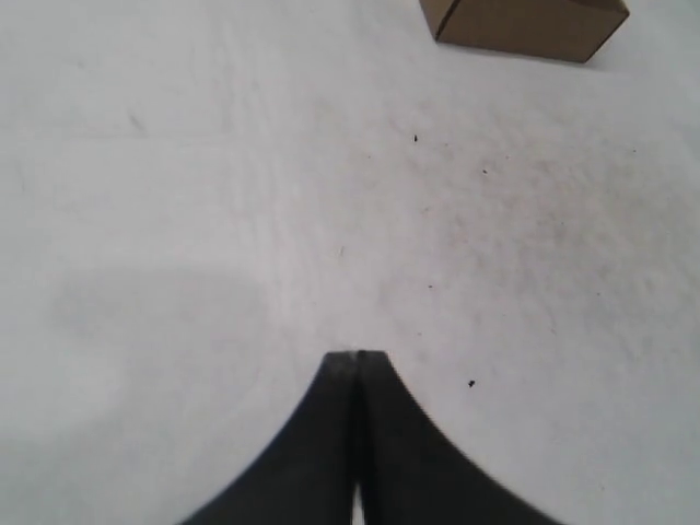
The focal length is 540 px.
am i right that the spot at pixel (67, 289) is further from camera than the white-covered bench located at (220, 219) No
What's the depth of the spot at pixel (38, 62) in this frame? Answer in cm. In this image, the depth of the spot at pixel (38, 62) is roughly 27 cm.
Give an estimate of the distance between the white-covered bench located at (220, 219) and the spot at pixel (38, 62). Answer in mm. Measured in 3D, the distance from the white-covered bench located at (220, 219) to the spot at pixel (38, 62) is 119 mm.
